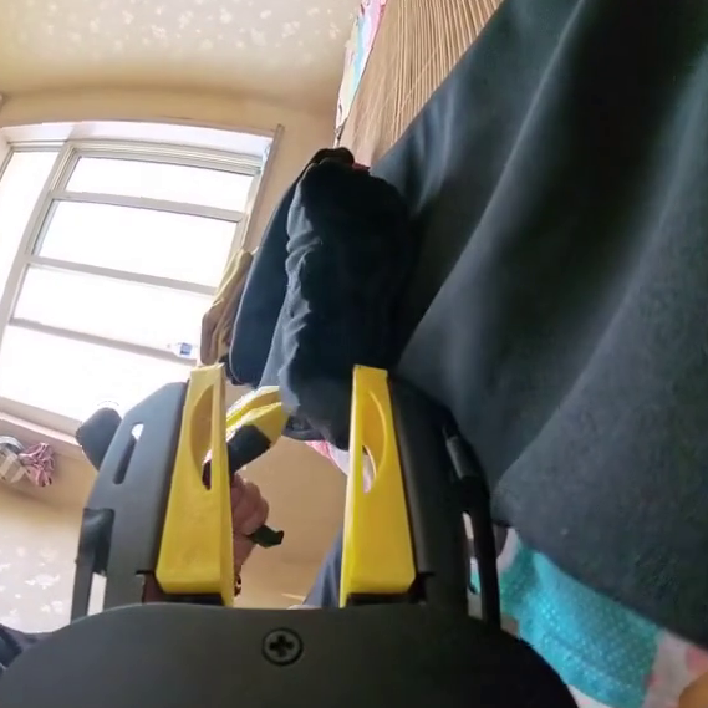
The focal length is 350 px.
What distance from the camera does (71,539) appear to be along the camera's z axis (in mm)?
1086

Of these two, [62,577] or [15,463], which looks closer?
[62,577]

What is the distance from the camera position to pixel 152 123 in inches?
66.45

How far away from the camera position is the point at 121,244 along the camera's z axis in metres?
1.808

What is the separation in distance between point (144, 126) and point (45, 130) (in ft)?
2.832

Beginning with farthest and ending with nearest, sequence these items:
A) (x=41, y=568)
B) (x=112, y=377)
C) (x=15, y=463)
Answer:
(x=112, y=377) → (x=15, y=463) → (x=41, y=568)

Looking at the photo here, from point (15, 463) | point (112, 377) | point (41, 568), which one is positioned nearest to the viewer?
point (41, 568)

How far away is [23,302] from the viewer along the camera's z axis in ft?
5.199

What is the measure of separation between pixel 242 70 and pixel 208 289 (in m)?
1.373

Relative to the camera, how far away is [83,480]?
138.9 cm

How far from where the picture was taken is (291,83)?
5.670 feet

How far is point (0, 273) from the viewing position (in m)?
1.530

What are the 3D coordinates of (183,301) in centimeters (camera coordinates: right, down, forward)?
(-98.1, -31.9, 185.4)

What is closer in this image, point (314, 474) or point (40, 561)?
point (40, 561)

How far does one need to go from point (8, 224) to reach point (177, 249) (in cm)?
141.3

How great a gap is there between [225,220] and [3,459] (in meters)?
1.898

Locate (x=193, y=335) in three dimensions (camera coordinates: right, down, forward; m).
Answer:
(-0.900, -0.115, 1.825)

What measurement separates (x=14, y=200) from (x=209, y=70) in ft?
5.588

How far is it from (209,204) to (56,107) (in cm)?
147.5

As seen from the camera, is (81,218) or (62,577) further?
(81,218)

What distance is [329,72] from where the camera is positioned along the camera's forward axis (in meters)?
1.645

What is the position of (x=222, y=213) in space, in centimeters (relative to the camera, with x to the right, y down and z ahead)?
(-78.2, -88.4, 195.7)

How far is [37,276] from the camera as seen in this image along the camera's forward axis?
1.635 m
